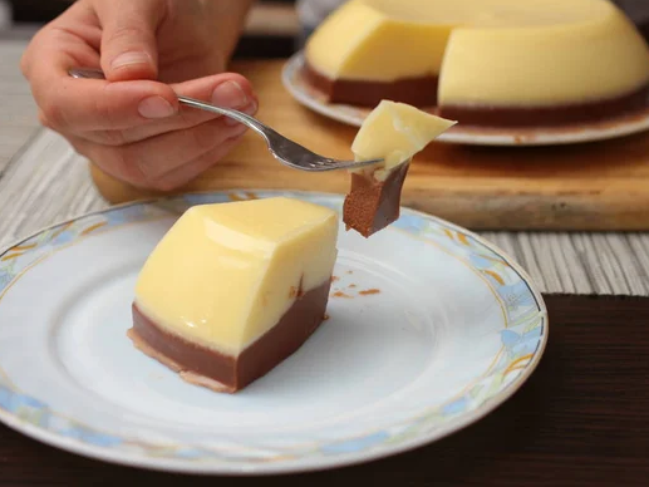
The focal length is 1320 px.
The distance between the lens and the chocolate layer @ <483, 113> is 27.1 inches.
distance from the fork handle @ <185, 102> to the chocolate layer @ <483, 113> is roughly 7.5 inches
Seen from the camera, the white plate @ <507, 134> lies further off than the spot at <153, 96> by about 5.1 inches.
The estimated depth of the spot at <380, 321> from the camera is 21.4 inches.
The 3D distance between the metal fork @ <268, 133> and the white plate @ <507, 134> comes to 6.6 inches.
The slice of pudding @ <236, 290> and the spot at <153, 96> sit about 4.0 inches from each other.
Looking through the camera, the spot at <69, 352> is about 20.1 inches away.
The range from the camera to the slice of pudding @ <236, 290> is 19.7 inches.
